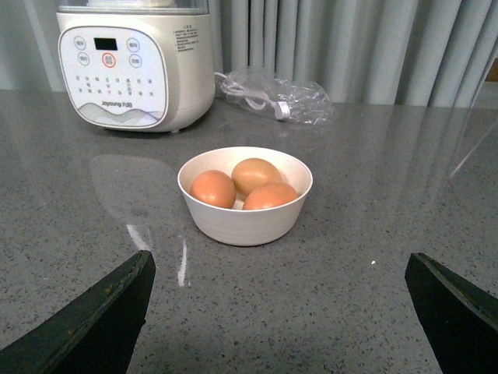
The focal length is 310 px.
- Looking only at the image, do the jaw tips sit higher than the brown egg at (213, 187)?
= no
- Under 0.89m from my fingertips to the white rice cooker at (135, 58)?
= yes
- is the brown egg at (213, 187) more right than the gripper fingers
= no
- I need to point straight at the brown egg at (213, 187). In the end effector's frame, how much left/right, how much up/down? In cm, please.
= left: 4.0 and down: 6.2
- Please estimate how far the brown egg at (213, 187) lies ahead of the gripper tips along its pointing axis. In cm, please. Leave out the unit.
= 15.9
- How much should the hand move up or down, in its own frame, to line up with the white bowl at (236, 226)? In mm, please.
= down: 75
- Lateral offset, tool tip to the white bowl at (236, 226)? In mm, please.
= left: 19
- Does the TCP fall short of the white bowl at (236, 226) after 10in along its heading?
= no
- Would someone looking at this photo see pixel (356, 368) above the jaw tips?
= no
